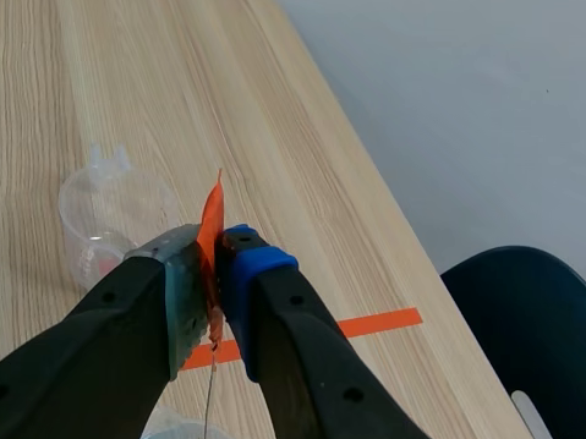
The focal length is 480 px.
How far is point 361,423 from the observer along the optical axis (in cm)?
6.1

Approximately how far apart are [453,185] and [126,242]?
2.670ft

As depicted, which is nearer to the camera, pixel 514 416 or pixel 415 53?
pixel 514 416

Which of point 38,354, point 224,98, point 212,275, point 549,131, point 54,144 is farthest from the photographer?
point 549,131

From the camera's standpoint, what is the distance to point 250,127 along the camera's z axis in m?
0.642

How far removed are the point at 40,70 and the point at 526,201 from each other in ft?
3.157

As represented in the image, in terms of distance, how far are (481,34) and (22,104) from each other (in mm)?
744

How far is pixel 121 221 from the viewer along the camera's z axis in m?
0.473

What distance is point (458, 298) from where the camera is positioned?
2.128ft

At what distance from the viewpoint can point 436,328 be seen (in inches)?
21.84

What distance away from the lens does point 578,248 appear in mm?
1115

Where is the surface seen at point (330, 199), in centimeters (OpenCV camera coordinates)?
(4.7, -2.5, 61.7)

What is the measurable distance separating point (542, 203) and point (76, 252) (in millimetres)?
989

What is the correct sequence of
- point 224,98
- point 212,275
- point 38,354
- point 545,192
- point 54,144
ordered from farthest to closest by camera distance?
1. point 545,192
2. point 224,98
3. point 54,144
4. point 212,275
5. point 38,354

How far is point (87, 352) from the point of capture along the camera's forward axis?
70 millimetres

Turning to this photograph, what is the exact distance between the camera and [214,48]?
0.722 meters

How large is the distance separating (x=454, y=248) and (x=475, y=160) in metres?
0.262

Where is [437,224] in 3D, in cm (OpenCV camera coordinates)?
(34.2, 1.2, 116.3)

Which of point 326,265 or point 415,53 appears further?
point 415,53

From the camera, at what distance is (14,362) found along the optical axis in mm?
65

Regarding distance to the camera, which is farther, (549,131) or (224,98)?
(549,131)

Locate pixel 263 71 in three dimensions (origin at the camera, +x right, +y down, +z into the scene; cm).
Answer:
(-4.6, -22.5, 73.5)

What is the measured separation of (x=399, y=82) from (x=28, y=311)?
0.789 meters
